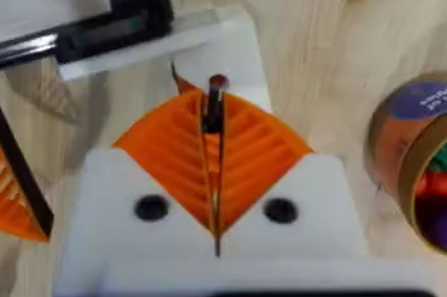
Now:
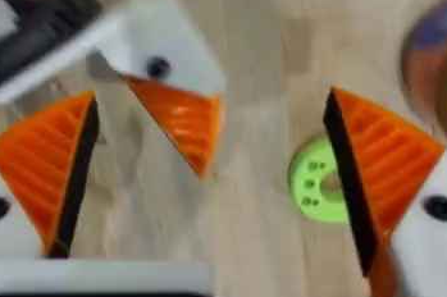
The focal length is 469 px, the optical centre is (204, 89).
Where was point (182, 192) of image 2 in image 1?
hidden
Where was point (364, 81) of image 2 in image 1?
[333, 131]
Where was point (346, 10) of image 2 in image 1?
[339, 63]
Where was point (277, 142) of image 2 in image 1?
hidden
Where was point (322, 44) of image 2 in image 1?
[308, 87]
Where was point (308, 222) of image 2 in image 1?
hidden
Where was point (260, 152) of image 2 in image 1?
hidden
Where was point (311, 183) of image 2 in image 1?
hidden
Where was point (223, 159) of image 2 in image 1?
hidden
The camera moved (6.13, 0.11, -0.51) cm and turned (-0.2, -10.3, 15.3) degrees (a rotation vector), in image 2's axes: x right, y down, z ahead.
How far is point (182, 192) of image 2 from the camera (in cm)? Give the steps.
Match in image 1: hidden, so can't triangulate
Depth ≈ 44.9 cm
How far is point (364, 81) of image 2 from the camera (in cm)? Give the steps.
Match in image 1: (333, 131)
Lens distortion: small
Without the rotation = (333, 131) rotated by (0.2, 10.3, -15.3) degrees = (435, 82)
Disparity in x = 435 - 364 = 71 px
Pixels from centre = 435 - 204 = 231 px
Depth = (focal length × move right - pixels from centre × move ahead) / disparity = (469 × 6.13 - 231 × (-0.51)) / 71 = (2874.97 - (-117.81)) / 71 = 2992.78 / 71 = 42.2 cm
